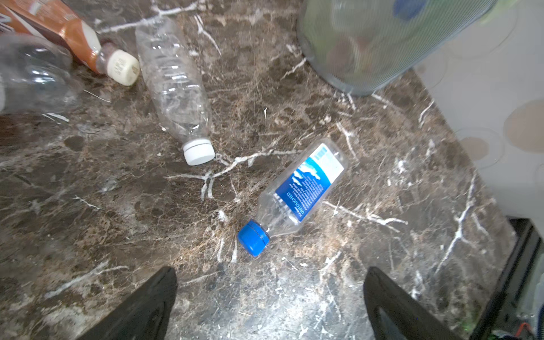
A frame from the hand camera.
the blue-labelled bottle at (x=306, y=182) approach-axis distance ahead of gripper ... 4.7 inches
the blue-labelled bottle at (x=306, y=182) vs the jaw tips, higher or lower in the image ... higher
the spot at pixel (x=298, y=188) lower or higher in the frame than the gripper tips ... higher
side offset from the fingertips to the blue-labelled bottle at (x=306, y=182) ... right: 1.7 inches
